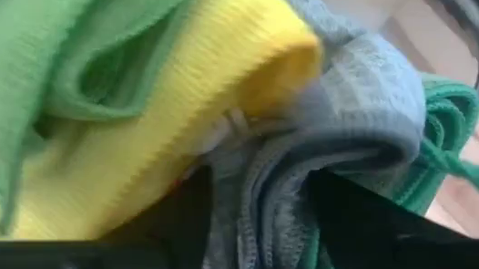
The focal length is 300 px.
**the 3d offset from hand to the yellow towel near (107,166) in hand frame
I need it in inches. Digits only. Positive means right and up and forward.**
-1.8, +0.6, -0.8

